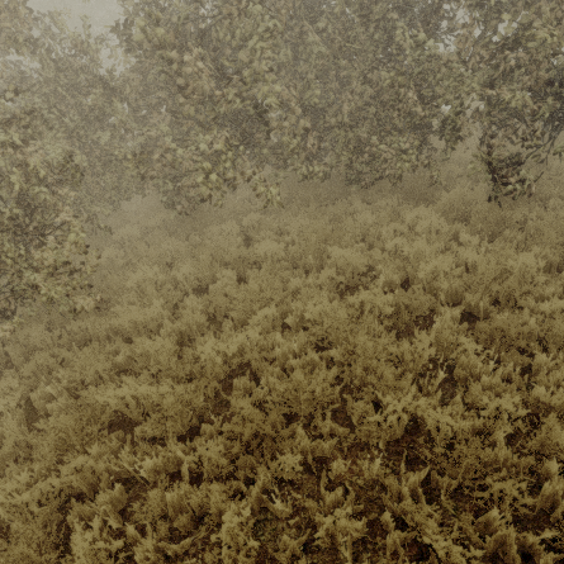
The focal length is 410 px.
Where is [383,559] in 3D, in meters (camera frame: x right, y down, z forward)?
(0.87, 2.40, 3.36)

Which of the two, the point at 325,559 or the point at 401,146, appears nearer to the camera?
the point at 325,559

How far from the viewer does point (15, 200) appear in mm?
5980

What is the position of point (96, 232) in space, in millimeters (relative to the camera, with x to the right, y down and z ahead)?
(-4471, -1159, 9634)

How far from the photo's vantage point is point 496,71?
7.42 m

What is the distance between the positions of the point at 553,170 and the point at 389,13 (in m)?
4.90

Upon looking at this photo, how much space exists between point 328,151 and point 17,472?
8.35 metres

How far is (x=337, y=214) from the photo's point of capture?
897 cm

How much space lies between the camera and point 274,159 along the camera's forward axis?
31.5 feet

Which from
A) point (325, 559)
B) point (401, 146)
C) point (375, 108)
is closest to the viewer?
point (325, 559)

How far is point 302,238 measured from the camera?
7.83 meters

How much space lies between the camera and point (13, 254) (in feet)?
18.4

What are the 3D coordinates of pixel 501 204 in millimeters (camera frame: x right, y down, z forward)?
(3834, -1319, 7565)

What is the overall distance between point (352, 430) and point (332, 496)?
1105 mm

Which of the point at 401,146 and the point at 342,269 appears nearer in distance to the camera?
the point at 342,269

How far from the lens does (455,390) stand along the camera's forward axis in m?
4.96

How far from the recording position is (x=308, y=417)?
191 inches

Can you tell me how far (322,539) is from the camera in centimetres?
351

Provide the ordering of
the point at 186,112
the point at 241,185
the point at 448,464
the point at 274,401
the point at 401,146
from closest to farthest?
the point at 448,464 → the point at 274,401 → the point at 186,112 → the point at 401,146 → the point at 241,185

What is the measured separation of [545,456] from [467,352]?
137 centimetres

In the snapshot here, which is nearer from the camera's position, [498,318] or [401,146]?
[498,318]

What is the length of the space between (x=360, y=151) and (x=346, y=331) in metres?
5.42

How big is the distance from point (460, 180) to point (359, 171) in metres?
2.22
